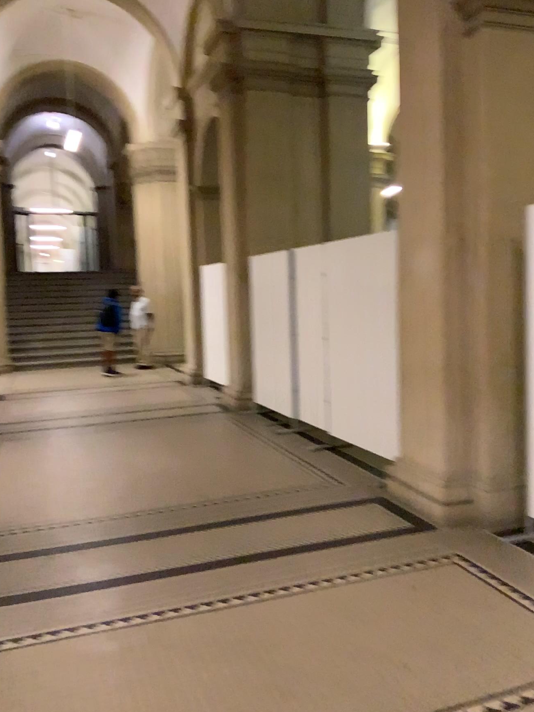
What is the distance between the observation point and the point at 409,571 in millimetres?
3488

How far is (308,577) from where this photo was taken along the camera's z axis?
3.44 meters

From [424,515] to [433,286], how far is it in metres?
1.48

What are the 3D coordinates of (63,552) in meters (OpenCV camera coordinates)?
(-1.20, 1.16, 3.87)

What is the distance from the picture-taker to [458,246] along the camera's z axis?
409 centimetres

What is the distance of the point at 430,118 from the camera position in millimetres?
4079

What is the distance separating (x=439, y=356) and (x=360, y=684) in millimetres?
2260

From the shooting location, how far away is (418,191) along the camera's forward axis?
4.22 metres

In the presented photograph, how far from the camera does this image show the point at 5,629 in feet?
9.82

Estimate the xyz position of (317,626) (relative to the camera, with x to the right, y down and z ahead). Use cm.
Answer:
(23, 121, 293)

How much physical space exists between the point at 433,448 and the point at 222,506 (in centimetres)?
150

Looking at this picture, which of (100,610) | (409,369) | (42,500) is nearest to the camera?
(100,610)

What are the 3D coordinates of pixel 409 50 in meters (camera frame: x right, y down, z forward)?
(0.90, -1.92, 4.07)

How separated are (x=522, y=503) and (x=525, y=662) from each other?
1603 millimetres

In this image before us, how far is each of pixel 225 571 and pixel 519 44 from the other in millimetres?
3489

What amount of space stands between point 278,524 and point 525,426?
5.48 ft

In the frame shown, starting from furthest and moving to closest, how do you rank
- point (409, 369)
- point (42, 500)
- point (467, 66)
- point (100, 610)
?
point (42, 500)
point (409, 369)
point (467, 66)
point (100, 610)

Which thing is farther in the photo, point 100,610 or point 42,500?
point 42,500

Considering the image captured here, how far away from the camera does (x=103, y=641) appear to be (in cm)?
286

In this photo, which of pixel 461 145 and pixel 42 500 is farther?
pixel 42 500

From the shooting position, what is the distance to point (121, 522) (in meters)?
4.34

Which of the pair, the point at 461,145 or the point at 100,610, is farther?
the point at 461,145

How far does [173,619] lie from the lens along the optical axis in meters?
3.02
